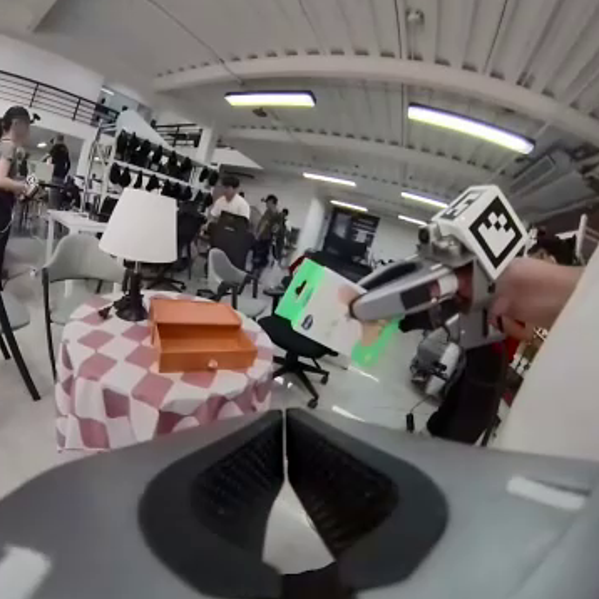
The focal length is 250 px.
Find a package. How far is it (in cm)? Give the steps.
Position in the image: (317, 300)
Edges: (323, 344), (356, 284)
Apparent size = √((356 − 323)² + (344 − 284)²) = 68 px
Real size ≈ 7.3 cm
Distance from the camera = focal length × real size ÷ apparent size = 250 × 7.3 ÷ 68 = 26.8 cm
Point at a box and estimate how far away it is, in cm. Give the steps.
Position in the image: (194, 335)
Edges: (154, 335), (246, 335)
Apparent size = 246 − 154 = 92 px
Real size ≈ 25.2 cm
Distance from the camera = focal length × real size ÷ apparent size = 250 × 25.2 ÷ 92 = 68.5 cm
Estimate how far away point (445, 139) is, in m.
2.693
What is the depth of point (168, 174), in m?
3.339
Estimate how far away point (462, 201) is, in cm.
22.5
